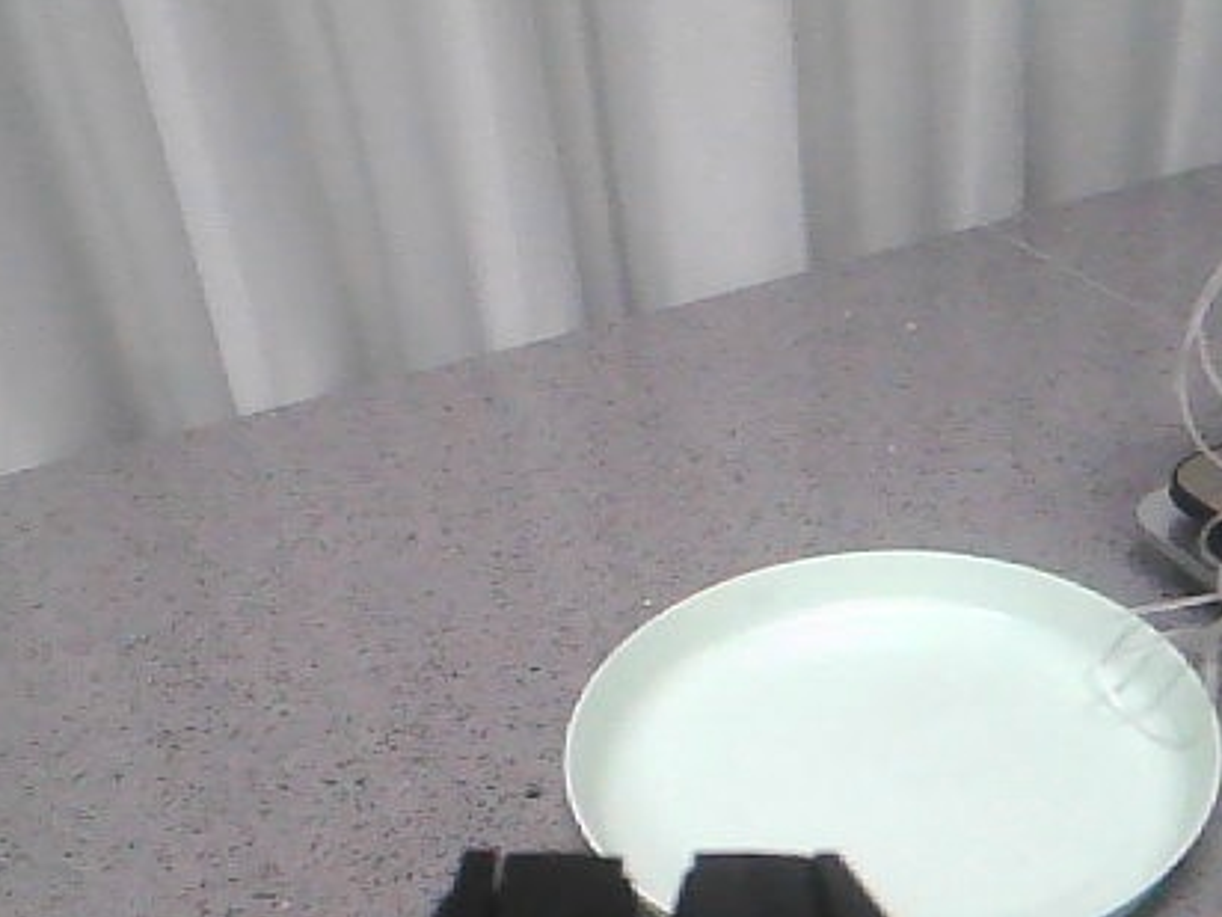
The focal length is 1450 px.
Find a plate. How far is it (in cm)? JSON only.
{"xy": [968, 725], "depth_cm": 44.0}
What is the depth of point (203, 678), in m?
0.518
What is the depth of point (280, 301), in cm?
69.0
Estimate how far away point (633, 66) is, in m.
0.713
